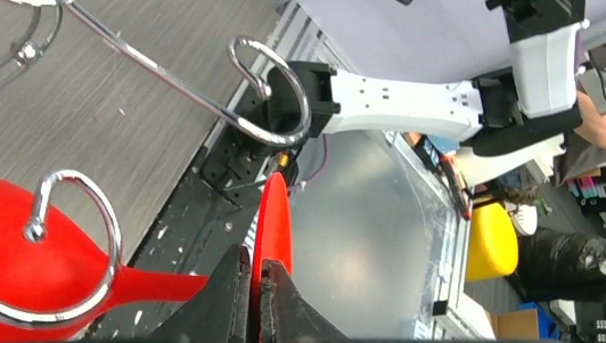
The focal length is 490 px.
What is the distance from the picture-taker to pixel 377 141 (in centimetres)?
91.0

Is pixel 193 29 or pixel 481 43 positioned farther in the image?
pixel 481 43

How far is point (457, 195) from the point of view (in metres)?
1.053

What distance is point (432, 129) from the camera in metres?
0.613

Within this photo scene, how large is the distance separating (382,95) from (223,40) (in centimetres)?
25.3

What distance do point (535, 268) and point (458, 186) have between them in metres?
2.348

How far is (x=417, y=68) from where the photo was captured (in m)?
0.882

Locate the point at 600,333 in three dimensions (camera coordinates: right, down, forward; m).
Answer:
(1.838, 1.003, 3.101)

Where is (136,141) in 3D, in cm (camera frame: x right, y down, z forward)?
(-18.7, -3.3, 54.0)

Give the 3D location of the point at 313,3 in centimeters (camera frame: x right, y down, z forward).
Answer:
(1.7, -28.1, 84.8)

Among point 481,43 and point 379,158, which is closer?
point 481,43

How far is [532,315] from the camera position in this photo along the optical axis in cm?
180.4

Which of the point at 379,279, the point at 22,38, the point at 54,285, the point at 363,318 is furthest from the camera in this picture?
the point at 379,279

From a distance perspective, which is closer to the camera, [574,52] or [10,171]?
[10,171]

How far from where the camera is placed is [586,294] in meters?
3.051

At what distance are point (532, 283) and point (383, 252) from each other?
8.814 ft

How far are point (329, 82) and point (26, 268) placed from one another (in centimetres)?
45.3

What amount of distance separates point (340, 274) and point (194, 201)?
0.259 metres

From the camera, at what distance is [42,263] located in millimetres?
156

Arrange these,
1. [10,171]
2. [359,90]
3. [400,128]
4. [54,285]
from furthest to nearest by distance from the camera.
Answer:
[400,128]
[359,90]
[10,171]
[54,285]

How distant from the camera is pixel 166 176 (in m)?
0.556

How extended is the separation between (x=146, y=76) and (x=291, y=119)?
18.1 centimetres

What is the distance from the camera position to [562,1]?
39.2 cm
